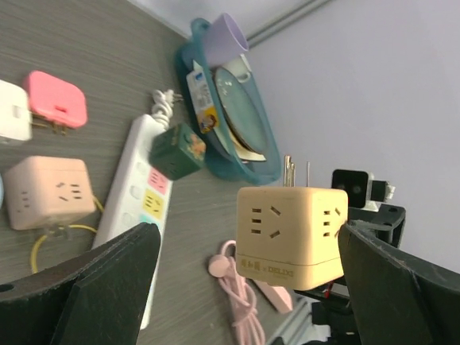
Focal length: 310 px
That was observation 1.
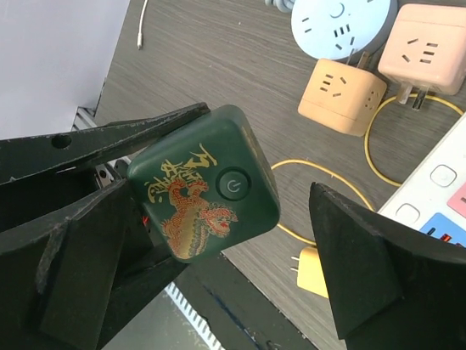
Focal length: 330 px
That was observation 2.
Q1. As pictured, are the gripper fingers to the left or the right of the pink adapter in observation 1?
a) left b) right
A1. b

